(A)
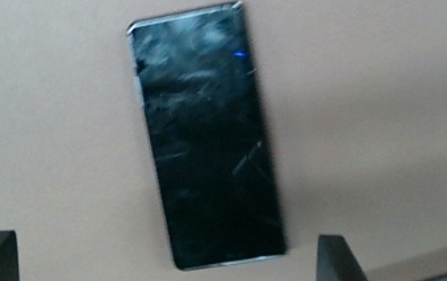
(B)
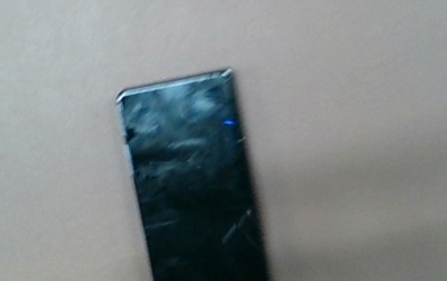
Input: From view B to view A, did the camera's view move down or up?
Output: Down
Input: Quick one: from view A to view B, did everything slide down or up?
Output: Down
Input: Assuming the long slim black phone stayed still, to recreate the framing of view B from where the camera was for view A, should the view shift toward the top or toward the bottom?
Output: Toward the top
